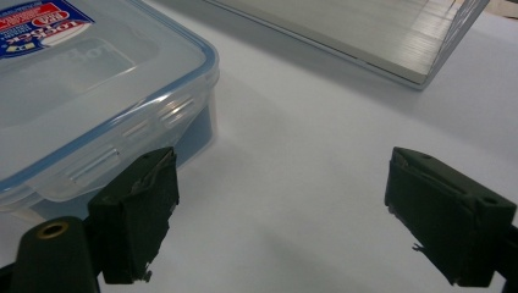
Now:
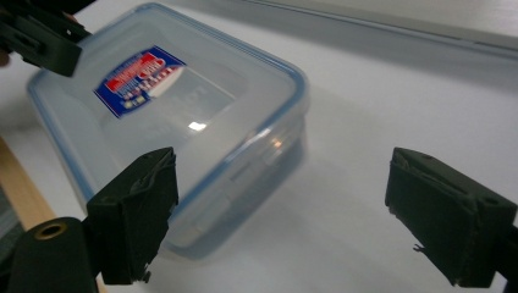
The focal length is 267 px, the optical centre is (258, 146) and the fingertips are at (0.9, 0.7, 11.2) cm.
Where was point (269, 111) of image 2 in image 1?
[174, 78]
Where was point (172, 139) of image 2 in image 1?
[61, 91]
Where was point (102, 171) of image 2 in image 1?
out of view
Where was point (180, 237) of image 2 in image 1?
[49, 189]
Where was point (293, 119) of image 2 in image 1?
[199, 87]
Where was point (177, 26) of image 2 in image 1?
out of view
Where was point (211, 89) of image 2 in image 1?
[118, 50]
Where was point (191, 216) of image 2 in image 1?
[68, 167]
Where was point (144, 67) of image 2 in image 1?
[42, 16]
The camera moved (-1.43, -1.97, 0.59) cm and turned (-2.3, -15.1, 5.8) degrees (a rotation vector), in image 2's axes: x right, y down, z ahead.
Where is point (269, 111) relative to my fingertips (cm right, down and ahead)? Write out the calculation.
Same point in image 1: (174, 78)
Lens distortion: small
With the camera's turn undone = (174, 78) rotated by (2.3, 15.1, -5.8) degrees = (240, 75)
Shift in y = 75 − 111 = -36 px
Pixels from centre = 75 − 146 = -71 px
Depth = (focal length × move down − pixels from centre × move ahead) / shift = (267 × (-1.97) − (-71) × 0.59) / (-36) = (-525.99 − (-41.89)) / (-36) = -484.1 / (-36) = 13.4 cm
Right of the camera = (x − centre x) × depth / focal length = (269 − 258) × 13.4 / 267 = 0.6 cm
Down from the camera = (y − centre y) × depth / focal length = (111 − 146) × 13.4 / 267 = -1.8 cm
Offset = (right, down, depth) − fingertips = (0.6, -1.8, 13.4) − (0.9, 0.7, 11.2) = (-0.3, -2.5, 2.2) cm
Between the fingers? no
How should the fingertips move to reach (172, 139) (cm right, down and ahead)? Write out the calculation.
Same point in image 1: (61, 91)
Lens distortion: small
With the camera's turn undone = (61, 91) rotated by (2.3, 15.1, -5.8) degrees = (149, 102)
Shift in y = 102 − 139 = -37 px
Pixels from centre = 102 − 146 = -44 px
Depth = (focal length × move down − pixels from centre × move ahead) / shift = (267 × (-1.97) − (-44) × 0.59) / (-37) = (-525.99 − (-25.96)) / (-37) = -500.03 / (-37) = 13.5 cm
Right of the camera = (x − centre x) × depth / focal length = (172 − 258) × 13.5 / 267 = -4.3 cm
Down from the camera = (y − centre y) × depth / focal length = (139 − 146) × 13.5 / 267 = -0.4 cm
Offset = (right, down, depth) − fingertips = (-4.3, -0.4, 13.5) − (0.9, 0.7, 11.2) = (-5.2, -1.1, 2.3) cm
Between the fingers? no
